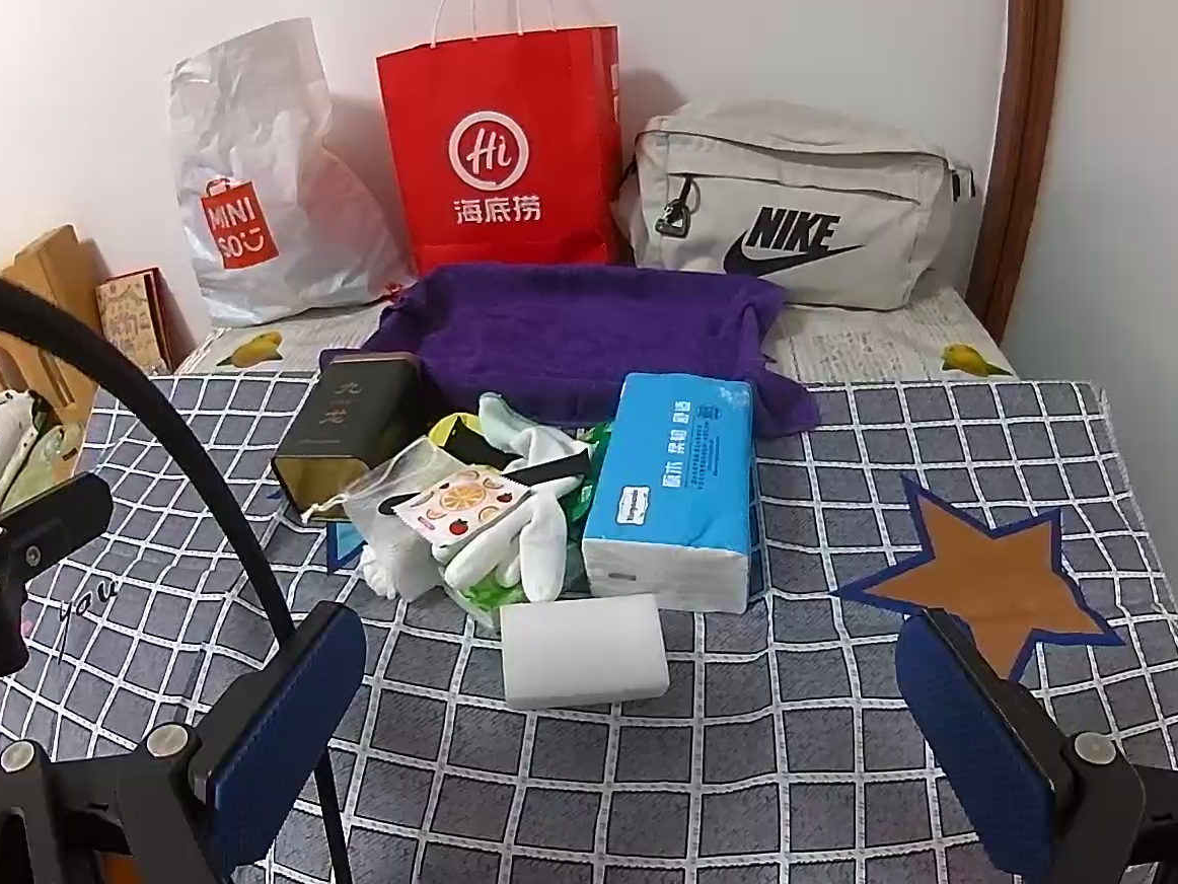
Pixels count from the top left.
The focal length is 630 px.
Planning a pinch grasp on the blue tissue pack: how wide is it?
8.6 cm.
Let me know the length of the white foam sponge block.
8.0 cm.
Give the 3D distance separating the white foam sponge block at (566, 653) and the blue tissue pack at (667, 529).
8.3 cm.
